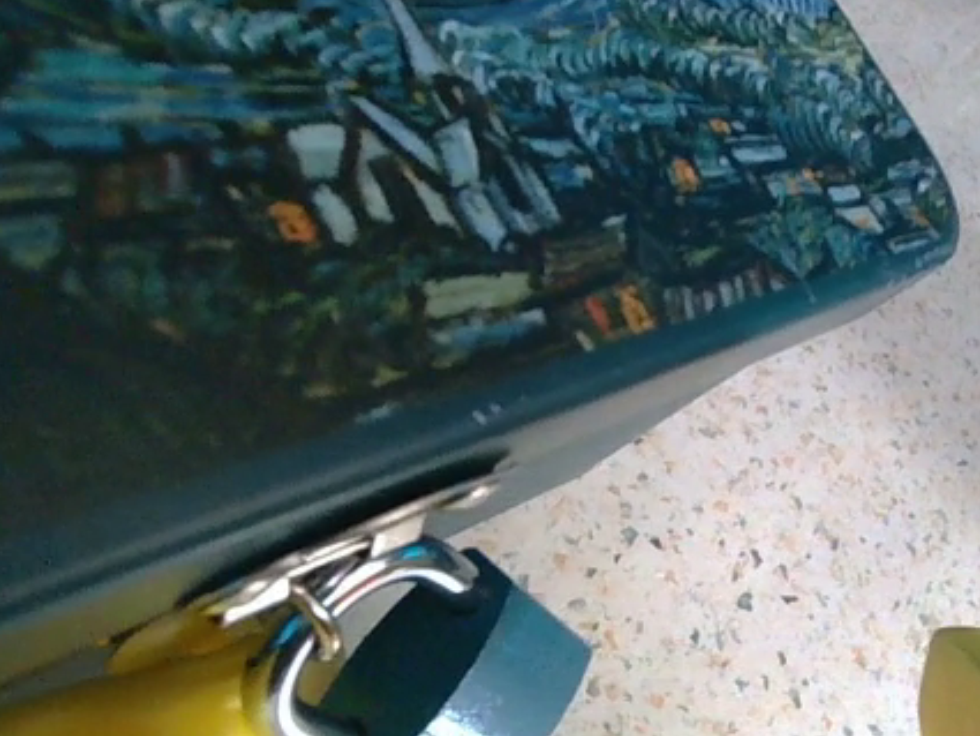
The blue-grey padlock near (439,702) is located 22 mm from the end effector's fingertips.
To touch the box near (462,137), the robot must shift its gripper 14 mm left, 55 mm up and 3 mm forward.
